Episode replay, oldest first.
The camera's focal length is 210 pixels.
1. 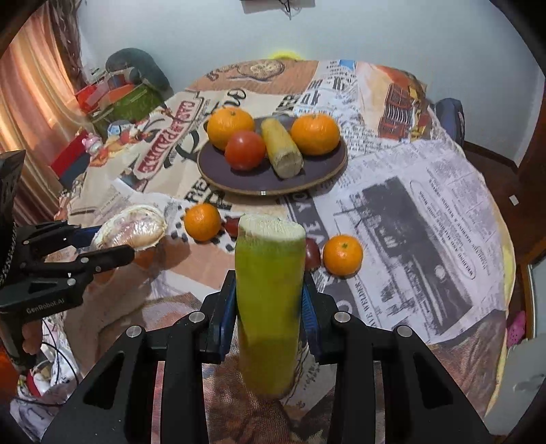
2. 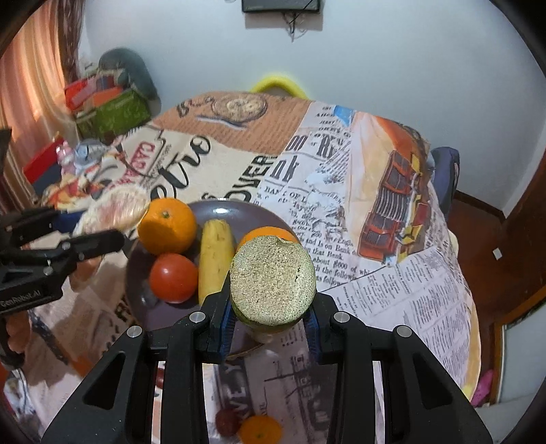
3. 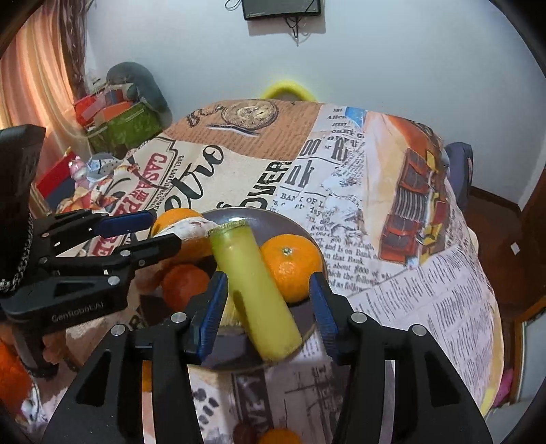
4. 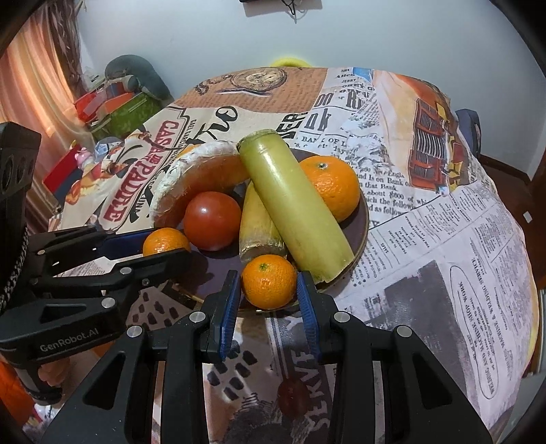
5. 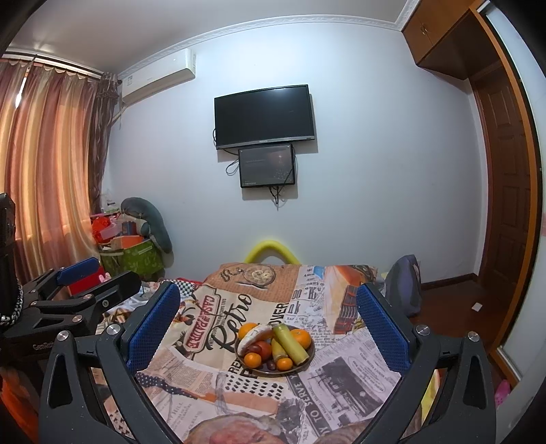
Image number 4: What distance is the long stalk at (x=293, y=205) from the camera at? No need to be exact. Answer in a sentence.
Seen from the camera, the long stalk at (x=293, y=205) lies at a depth of 13 cm.

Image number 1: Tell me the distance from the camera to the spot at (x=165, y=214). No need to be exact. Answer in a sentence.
Along the camera's viewing axis, the spot at (x=165, y=214) is 24 cm out.

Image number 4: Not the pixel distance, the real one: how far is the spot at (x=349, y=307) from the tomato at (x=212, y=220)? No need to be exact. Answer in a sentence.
Taking depth into account, the spot at (x=349, y=307) and the tomato at (x=212, y=220) are 12 cm apart.

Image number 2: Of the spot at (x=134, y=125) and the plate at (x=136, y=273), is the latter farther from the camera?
nope

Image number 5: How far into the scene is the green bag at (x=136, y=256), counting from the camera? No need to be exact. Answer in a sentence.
The estimated depth of the green bag at (x=136, y=256) from the camera is 144 cm.

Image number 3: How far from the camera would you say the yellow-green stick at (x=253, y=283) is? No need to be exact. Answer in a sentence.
Looking through the camera, the yellow-green stick at (x=253, y=283) is about 14 cm away.

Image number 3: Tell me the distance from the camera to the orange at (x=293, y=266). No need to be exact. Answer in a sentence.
From the lens, the orange at (x=293, y=266) is about 17 cm away.

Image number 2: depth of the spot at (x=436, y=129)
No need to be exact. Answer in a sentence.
The spot at (x=436, y=129) is at a depth of 86 cm.

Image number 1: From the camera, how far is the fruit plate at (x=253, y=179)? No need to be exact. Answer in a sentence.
The fruit plate at (x=253, y=179) appears at a camera distance of 24 cm.

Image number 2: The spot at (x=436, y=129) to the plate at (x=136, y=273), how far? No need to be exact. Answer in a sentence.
From the spot at (x=436, y=129) to the plate at (x=136, y=273) it is 149 cm.

